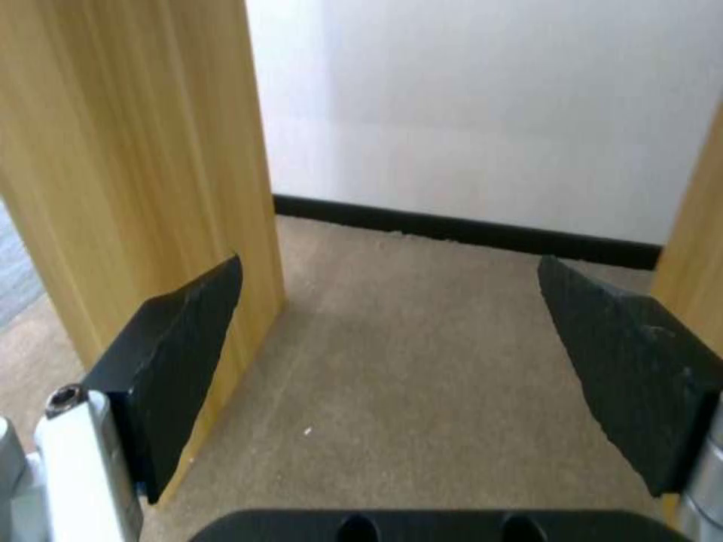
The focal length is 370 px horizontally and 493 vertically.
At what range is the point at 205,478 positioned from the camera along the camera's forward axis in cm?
55.1

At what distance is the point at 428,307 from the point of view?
77.9cm

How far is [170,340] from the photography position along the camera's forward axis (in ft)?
0.270

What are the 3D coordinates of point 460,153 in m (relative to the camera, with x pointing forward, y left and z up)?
(0.846, -0.227, 0.210)

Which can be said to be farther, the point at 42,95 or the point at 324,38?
the point at 324,38

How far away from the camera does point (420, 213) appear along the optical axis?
0.938m

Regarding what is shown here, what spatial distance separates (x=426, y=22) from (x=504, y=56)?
0.167m

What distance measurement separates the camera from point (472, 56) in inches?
29.72

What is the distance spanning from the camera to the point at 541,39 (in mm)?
706

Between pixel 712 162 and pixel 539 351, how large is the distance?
1.089 feet

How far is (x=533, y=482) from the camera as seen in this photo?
523mm

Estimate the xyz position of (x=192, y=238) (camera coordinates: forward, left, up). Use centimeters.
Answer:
(51.6, 24.4, 3.8)

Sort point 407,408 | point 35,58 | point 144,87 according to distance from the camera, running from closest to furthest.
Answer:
1. point 35,58
2. point 144,87
3. point 407,408

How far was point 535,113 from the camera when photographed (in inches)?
30.07

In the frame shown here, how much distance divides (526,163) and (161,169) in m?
0.720

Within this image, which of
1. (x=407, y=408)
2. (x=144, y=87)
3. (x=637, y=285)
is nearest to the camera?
(x=144, y=87)

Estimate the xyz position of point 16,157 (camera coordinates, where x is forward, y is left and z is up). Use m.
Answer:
(0.307, 0.297, 0.075)

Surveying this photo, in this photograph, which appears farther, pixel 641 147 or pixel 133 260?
pixel 641 147

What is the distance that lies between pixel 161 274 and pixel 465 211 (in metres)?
0.683

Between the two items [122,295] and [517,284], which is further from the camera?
[517,284]

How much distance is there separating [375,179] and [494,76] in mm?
330

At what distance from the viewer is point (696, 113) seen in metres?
0.682

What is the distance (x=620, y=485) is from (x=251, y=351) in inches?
24.49
